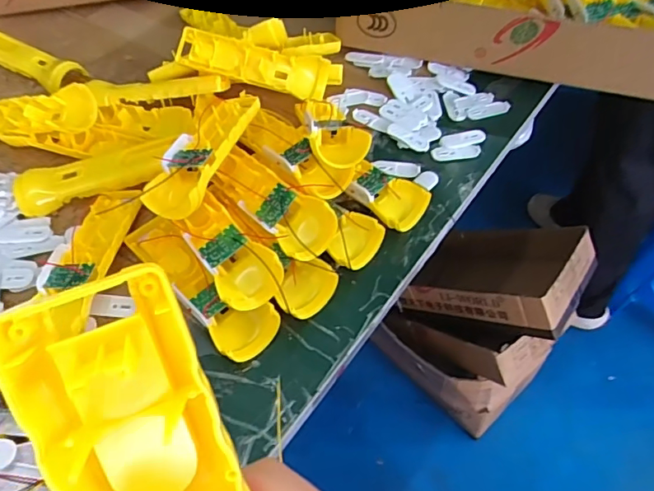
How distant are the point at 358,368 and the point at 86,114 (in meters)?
0.806

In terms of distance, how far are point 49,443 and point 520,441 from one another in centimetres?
118.8

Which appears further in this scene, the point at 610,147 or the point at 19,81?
the point at 610,147

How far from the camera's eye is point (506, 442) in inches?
43.78

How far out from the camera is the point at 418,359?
3.145ft

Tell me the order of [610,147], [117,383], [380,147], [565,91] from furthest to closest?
1. [565,91]
2. [610,147]
3. [380,147]
4. [117,383]

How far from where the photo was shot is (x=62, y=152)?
1.751 feet

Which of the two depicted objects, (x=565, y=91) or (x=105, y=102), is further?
(x=565, y=91)

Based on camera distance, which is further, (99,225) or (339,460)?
(339,460)

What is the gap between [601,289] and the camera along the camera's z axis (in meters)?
1.209

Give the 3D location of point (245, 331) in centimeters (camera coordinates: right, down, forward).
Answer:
(-6.5, 6.8, 39.9)

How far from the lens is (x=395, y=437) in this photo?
42.66 inches

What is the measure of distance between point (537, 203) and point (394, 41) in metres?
0.994

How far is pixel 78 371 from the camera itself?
123mm

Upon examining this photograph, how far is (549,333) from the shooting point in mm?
800

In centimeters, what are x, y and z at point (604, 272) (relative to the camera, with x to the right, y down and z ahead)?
(64.9, 6.3, 117.1)

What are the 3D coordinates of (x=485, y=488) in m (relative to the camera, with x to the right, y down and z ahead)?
(0.343, 0.526, 1.083)

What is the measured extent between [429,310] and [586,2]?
22.60 inches

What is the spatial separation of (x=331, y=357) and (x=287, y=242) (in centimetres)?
9.9

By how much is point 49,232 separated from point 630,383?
1295mm

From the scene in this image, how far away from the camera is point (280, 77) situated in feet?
1.829

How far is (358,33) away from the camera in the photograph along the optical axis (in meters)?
0.601

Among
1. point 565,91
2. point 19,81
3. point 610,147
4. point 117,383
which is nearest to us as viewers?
point 117,383
